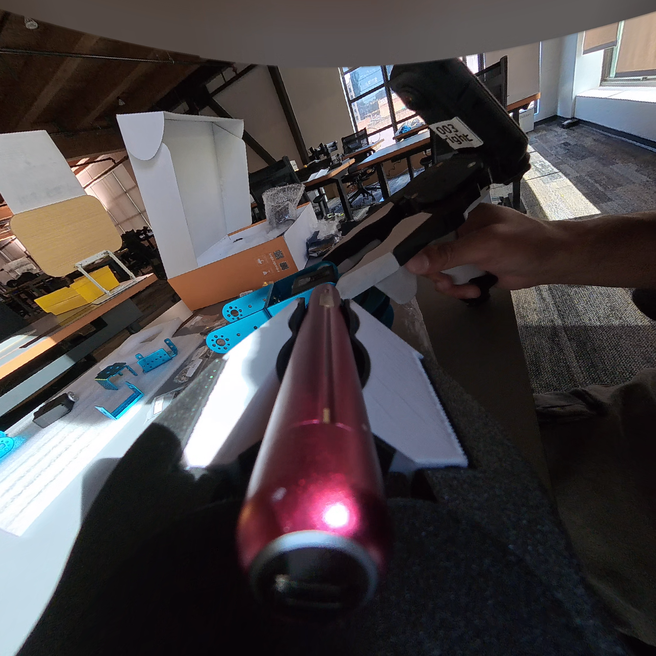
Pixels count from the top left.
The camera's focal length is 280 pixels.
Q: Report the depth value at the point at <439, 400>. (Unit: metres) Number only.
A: 0.08
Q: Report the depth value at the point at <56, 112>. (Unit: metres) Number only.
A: 4.95
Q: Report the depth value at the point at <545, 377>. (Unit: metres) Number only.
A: 1.03
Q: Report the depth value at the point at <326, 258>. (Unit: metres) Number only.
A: 0.27
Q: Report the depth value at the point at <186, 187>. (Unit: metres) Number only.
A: 0.61
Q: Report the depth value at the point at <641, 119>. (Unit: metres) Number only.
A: 2.38
